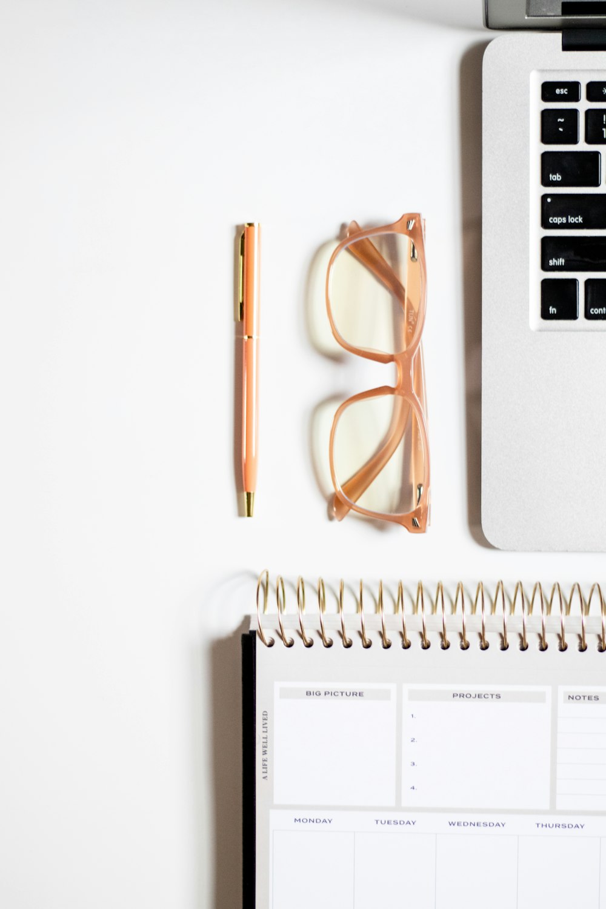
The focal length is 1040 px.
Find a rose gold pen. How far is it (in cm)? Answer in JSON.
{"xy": [249, 354], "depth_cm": 46.7}
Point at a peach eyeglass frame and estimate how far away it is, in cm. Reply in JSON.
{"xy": [405, 374], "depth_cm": 45.7}
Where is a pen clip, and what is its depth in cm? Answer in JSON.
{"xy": [241, 279], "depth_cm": 47.1}
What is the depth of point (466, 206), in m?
0.468
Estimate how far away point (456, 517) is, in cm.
47.2
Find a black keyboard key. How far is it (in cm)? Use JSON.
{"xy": [571, 168], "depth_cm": 45.0}
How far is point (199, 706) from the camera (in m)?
0.478
